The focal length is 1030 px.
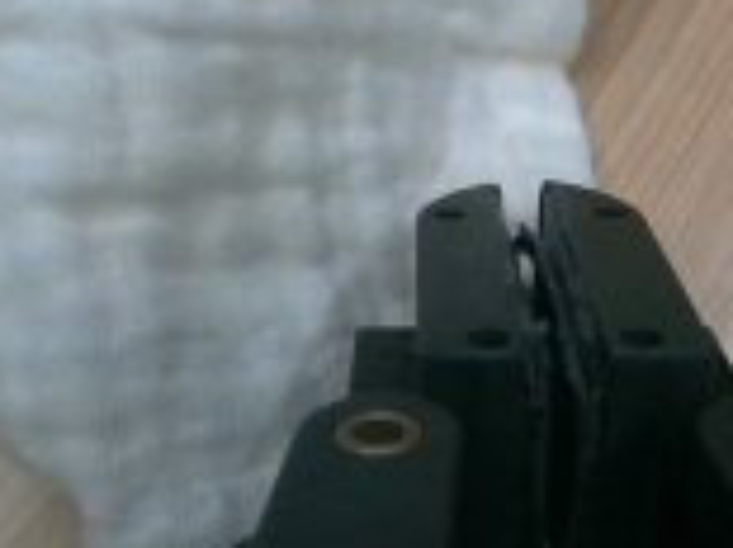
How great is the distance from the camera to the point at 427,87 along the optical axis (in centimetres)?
9.9

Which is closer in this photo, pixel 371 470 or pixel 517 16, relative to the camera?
pixel 371 470

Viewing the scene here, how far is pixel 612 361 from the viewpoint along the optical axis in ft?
0.243

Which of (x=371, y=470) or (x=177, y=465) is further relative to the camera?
(x=177, y=465)

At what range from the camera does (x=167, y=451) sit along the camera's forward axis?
9.0 cm

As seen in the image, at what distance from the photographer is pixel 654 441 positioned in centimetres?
7.5

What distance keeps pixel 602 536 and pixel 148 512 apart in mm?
39

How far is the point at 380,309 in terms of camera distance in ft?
0.320

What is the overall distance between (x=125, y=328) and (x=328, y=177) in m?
0.023

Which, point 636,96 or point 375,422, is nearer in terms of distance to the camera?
point 375,422

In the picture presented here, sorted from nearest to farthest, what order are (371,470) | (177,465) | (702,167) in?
(371,470)
(177,465)
(702,167)

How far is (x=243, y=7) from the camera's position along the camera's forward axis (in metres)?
0.086

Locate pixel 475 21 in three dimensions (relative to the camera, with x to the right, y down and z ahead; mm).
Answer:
(11, -25, 100)

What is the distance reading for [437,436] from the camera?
0.072 metres

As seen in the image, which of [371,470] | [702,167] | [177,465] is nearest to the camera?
[371,470]

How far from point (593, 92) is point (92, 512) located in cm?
7.5

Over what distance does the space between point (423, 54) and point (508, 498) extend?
4.3 cm

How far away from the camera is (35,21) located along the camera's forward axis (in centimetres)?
8.0

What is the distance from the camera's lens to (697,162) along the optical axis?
12.2cm

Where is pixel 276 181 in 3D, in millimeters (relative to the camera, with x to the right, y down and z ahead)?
(-8, -8, 92)

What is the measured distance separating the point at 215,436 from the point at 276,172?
0.024 metres

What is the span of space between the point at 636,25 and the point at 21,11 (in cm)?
7.8

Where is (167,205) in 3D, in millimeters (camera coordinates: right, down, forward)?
(-16, -6, 87)
